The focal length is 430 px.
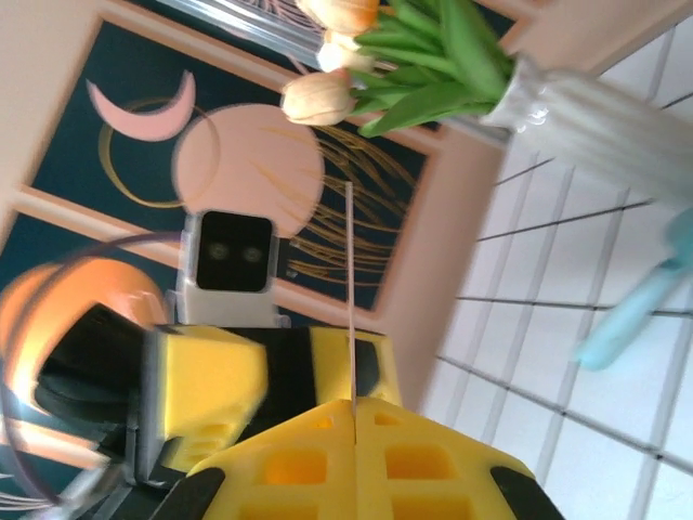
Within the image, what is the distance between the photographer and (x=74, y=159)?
0.694 m

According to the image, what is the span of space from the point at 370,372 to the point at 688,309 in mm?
278

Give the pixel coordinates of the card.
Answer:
[351, 293]

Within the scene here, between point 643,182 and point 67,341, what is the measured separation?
39.3cm

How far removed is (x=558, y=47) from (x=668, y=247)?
0.358 m

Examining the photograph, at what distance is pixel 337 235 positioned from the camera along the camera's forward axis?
755 mm

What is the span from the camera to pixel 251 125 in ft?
2.438

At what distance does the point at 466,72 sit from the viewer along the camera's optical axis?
271mm

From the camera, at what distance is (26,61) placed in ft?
2.259

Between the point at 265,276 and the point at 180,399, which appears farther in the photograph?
the point at 265,276

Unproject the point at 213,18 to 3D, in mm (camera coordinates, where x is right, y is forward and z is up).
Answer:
(-224, 718, 416)

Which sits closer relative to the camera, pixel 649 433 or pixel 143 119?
pixel 649 433

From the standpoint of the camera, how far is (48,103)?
27.23 inches

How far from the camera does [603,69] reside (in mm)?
522

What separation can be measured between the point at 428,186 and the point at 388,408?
73.0 cm

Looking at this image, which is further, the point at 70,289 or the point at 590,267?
the point at 70,289

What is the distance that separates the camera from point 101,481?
0.306 metres

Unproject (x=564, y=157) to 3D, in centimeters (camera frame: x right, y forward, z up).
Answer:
(15.8, 30.8, 7.7)
